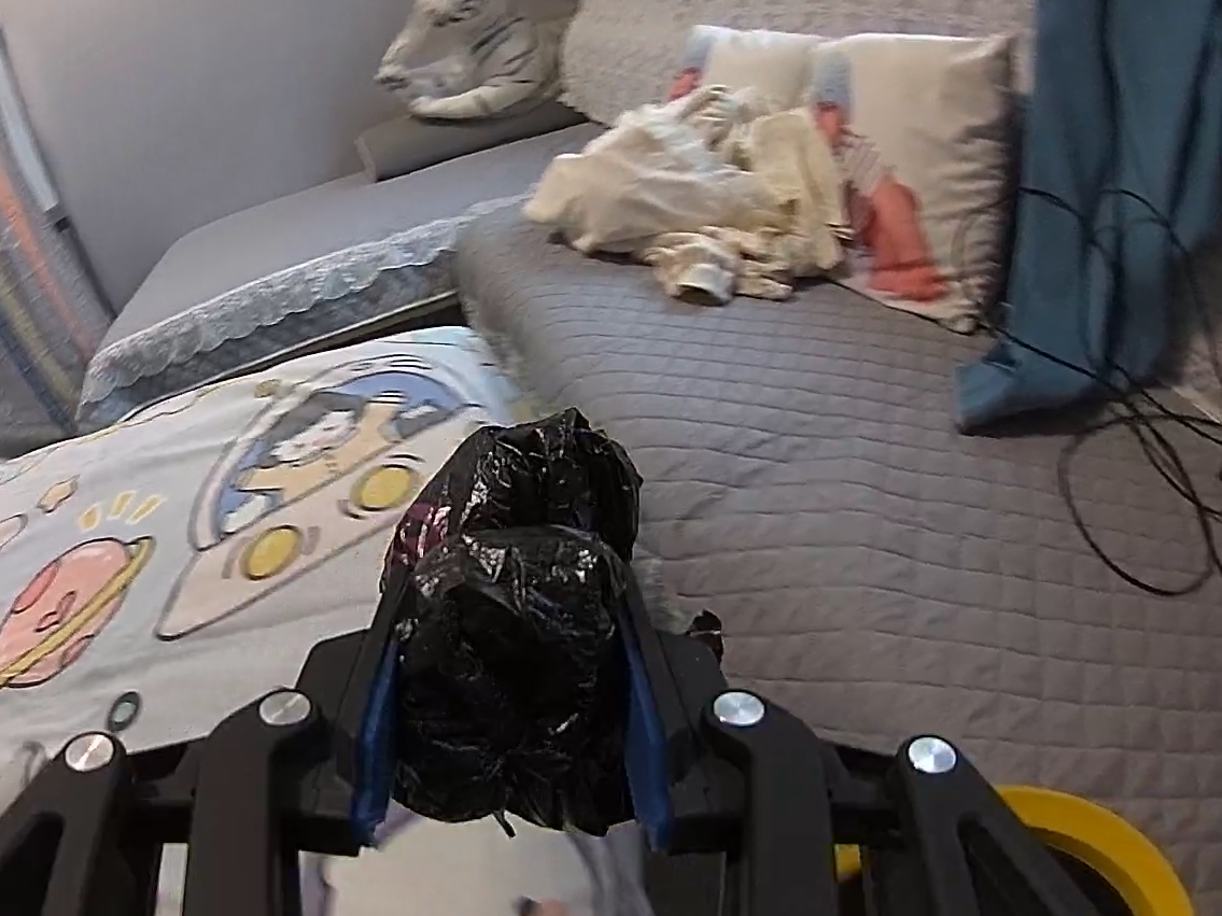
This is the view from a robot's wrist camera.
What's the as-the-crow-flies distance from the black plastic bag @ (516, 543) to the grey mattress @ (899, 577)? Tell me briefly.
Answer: About 17.1 inches, straight-line.
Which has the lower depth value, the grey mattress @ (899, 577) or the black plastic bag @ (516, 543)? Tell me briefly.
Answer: The black plastic bag is nearer.
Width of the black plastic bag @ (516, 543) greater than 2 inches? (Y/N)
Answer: N
